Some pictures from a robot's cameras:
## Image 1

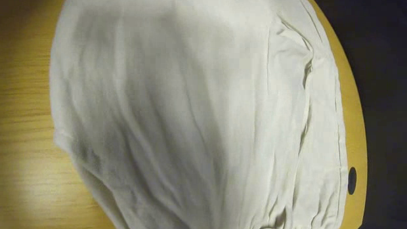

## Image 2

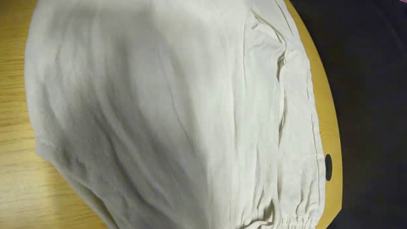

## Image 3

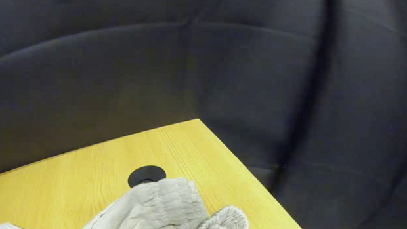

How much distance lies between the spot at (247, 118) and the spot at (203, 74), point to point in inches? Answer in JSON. {"value_in": 5.0}
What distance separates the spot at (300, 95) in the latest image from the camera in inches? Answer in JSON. {"value_in": 13.8}
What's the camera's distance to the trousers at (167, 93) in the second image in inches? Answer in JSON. {"value_in": 5.3}
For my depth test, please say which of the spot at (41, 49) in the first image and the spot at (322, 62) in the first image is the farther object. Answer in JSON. {"value": "spot at (322, 62) in the first image"}
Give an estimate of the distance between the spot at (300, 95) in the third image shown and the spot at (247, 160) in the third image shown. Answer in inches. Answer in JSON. {"value_in": 7.6}
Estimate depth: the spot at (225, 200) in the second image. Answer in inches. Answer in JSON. {"value_in": 5.4}
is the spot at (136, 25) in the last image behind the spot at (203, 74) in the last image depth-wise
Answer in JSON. {"value": false}
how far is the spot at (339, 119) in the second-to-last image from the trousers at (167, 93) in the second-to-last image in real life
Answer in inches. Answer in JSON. {"value_in": 18.8}
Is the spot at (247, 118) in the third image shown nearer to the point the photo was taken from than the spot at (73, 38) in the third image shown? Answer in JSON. {"value": false}
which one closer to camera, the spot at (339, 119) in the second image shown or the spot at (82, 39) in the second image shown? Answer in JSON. {"value": "spot at (82, 39) in the second image shown"}
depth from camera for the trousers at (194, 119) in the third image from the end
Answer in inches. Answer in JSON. {"value_in": 5.3}
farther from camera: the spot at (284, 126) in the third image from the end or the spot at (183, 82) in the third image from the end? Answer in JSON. {"value": "spot at (284, 126) in the third image from the end"}
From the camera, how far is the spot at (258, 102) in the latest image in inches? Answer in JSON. {"value_in": 15.1}
